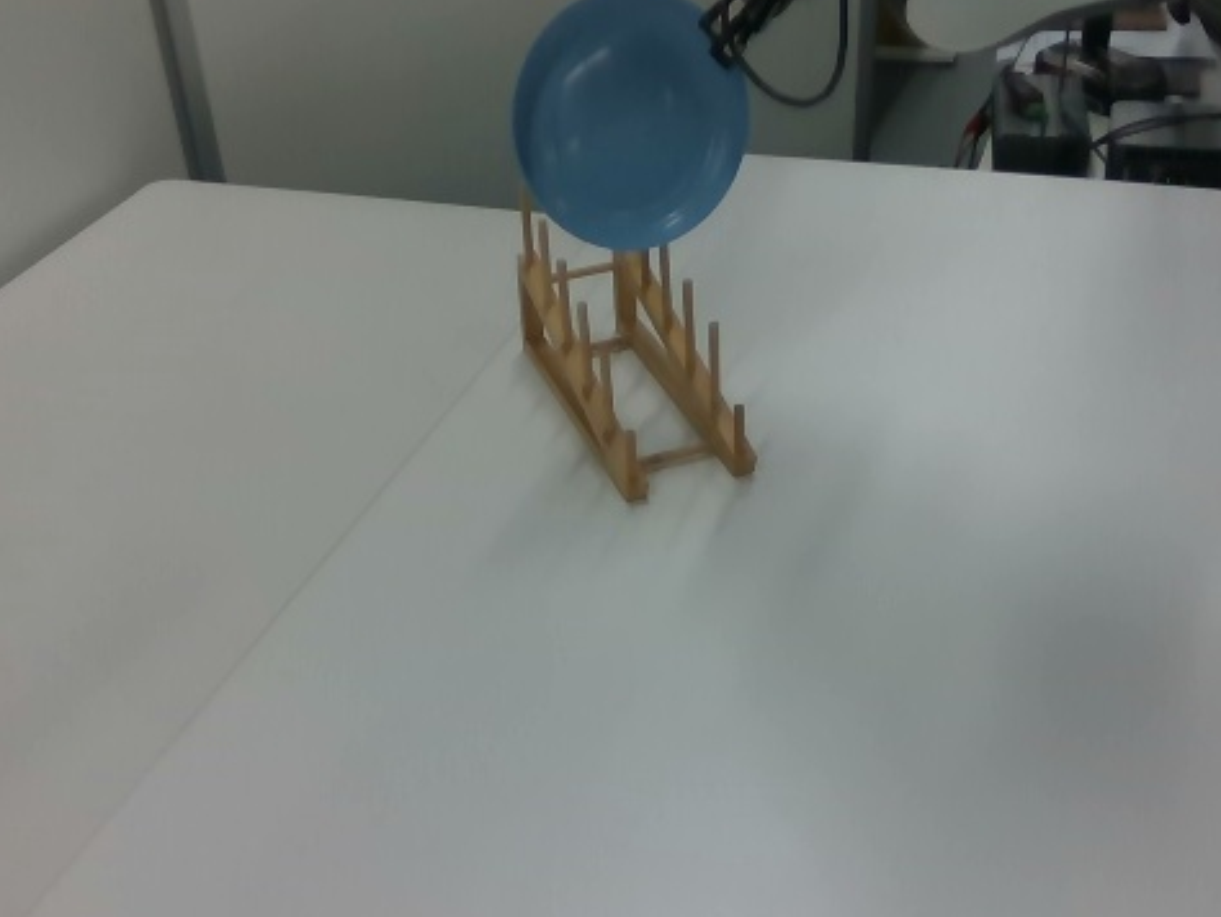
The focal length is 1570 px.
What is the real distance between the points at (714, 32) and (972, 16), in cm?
24.9
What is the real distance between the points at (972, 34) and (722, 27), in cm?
23.9
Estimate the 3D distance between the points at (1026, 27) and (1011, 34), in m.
0.01
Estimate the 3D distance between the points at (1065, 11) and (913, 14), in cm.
8.9
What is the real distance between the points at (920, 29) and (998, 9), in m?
0.05
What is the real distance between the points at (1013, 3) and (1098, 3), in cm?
4.9
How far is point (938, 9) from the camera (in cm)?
94.9
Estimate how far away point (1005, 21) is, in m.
0.95
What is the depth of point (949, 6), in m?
0.94
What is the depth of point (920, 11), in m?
0.96
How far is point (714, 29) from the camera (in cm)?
114.6
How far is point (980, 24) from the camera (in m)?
0.95
